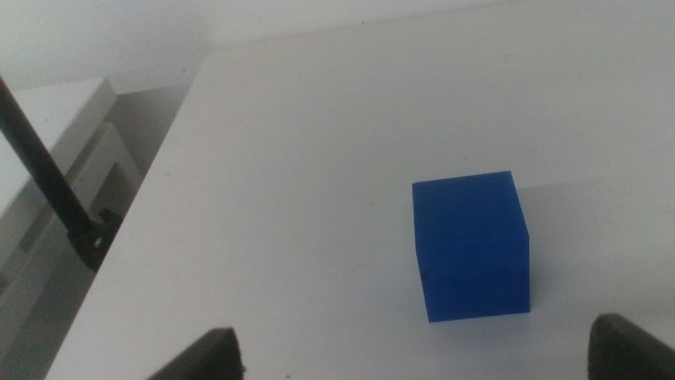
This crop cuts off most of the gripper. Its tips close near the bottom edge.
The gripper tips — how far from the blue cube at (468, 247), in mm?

It measures 117 mm.

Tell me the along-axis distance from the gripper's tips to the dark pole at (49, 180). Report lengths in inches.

I'd say 12.0 in.

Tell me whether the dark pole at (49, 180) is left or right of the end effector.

The dark pole at (49, 180)? left.

